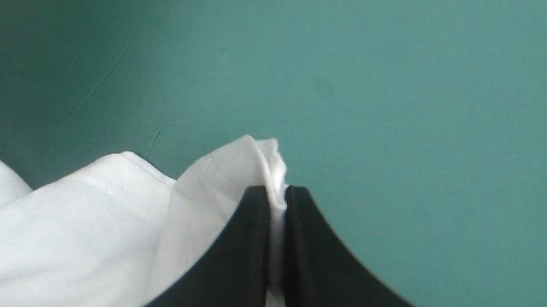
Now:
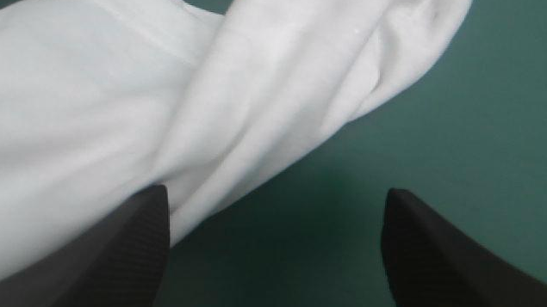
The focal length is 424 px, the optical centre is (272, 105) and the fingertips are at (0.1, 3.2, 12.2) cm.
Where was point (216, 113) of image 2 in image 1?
[175, 267]
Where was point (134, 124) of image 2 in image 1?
[123, 284]
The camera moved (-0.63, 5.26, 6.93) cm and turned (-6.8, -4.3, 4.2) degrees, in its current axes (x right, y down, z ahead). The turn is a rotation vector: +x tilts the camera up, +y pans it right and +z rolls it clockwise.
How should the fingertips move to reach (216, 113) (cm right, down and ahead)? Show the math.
Match in image 1: (175, 267)
Lens distortion: small
With the camera's turn undone = (175, 267) rotated by (6.8, 4.3, -4.2) degrees = (221, 215)
Parallax in y = 215 - 113 = 102 px
Pixels from centre = 215 - 105 = 110 px
Depth = (focal length * move down - pixels from centre * move ahead) / parallax = (424 * 5.26 - 110 * 6.93) / 102 = (2230.24 - 762.3) / 102 = 1467.94 / 102 = 14.4 cm
Right of the camera = (x - centre x) * depth / focal length = (216 - 272) * 14.4 / 424 = -1.9 cm
Down from the camera = (y - centre y) * depth / focal length = (113 - 105) * 14.4 / 424 = 0.3 cm
Offset = (right, down, depth) - fingertips = (-1.9, 0.3, 14.4) - (0.1, 3.2, 12.2) = (-2.0, -2.9, 2.2) cm
Between the fingers? no
